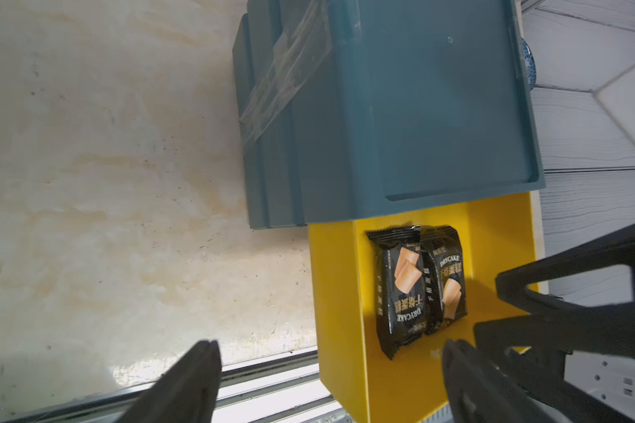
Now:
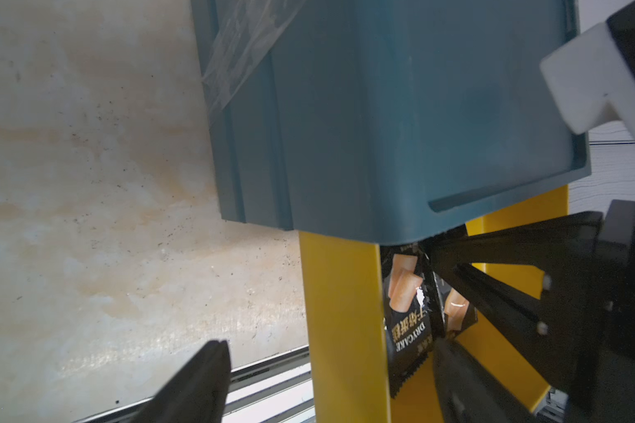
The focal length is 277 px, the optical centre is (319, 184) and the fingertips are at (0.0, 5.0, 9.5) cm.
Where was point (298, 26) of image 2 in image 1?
[308, 88]
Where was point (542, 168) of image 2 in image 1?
[497, 178]
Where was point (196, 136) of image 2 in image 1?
[233, 162]
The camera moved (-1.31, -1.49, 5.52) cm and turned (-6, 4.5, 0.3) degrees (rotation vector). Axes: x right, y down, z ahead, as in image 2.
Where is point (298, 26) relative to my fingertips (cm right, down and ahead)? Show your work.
In image 1: (308, 88)
Lens distortion: small
Without the rotation = (308, 88) rotated by (6, -4.5, -0.3) degrees = (285, 54)
Shift in y = 54 - 26 = 28 px
Pixels from centre = 54 - 184 = -130 px
Depth = (focal length × move down - pixels from centre × move ahead) / shift = (277 × (-1.49) - (-130) × 5.52) / 28 = (-412.73 - (-717.6)) / 28 = 304.87 / 28 = 10.9 cm
Right of the camera ≈ -0.8 cm
Down from the camera ≈ -5.8 cm
Offset = (right, down, depth) - fingertips = (-0.8, -5.8, 10.9) - (0.0, 5.0, 9.5) = (-0.8, -10.8, 1.4) cm
Between the fingers? no
